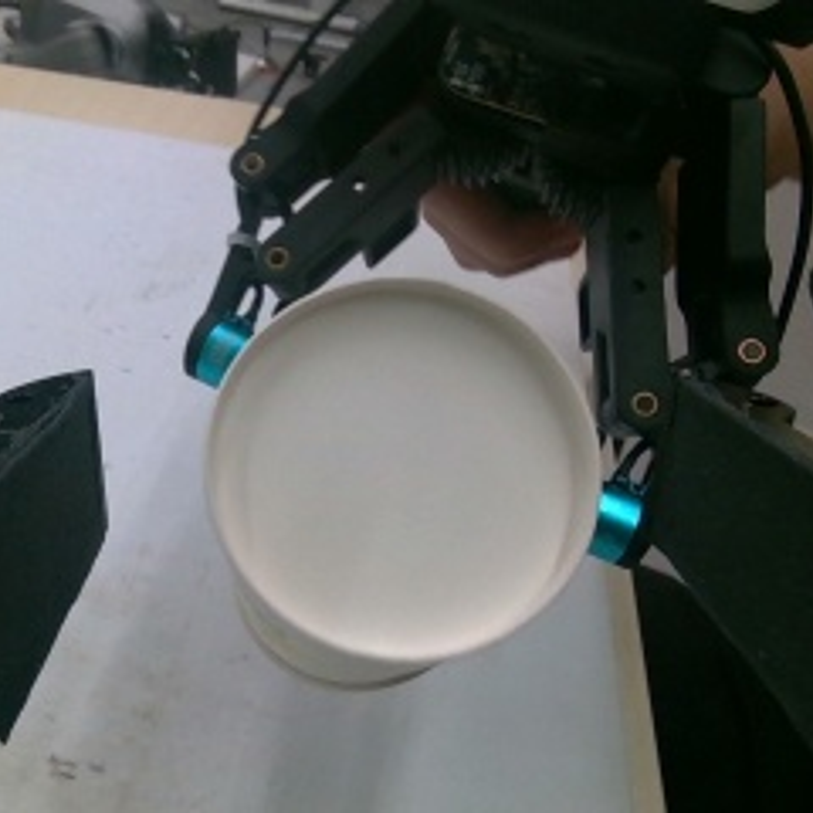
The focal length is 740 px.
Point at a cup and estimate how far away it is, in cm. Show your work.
Pixel: (404, 459)
Edge pixels: (341, 290), (463, 656)
Span in the image = √((463 − 341)² + (656 − 290)²) = 386 px
True span ≈ 5.6 cm
Distance from the camera = focal length × true span / span in the image = 740 × 5.6 / 386 = 10.7 cm
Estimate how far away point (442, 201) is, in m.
0.20
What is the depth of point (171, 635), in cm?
23.8
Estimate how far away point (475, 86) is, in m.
0.15
